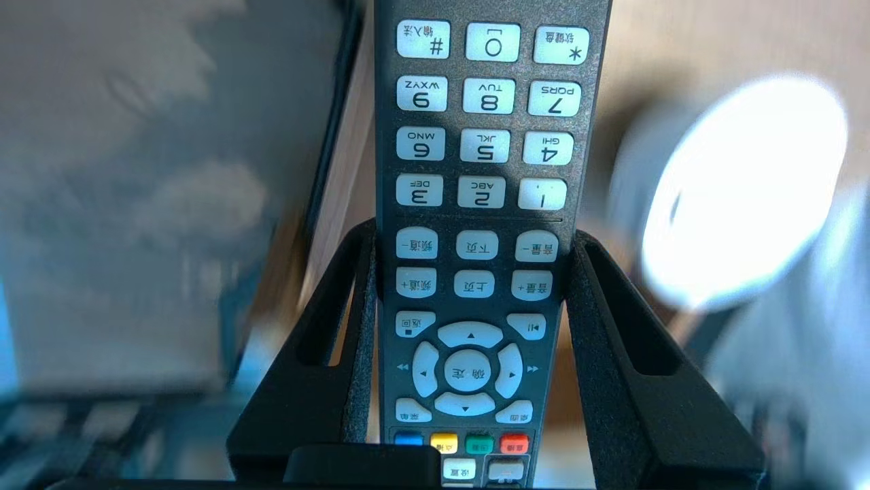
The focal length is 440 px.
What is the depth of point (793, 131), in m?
0.161
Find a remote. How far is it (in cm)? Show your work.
Location: (451, 375)
Edges: (378, 243), (571, 243)
Span in the image = 571 - 378 = 193 px
True span ~ 5.1 cm
Depth = focal length * true span / span in the image = 440 * 5.1 / 193 = 11.6 cm
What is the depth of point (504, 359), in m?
0.126
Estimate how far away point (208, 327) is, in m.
0.896
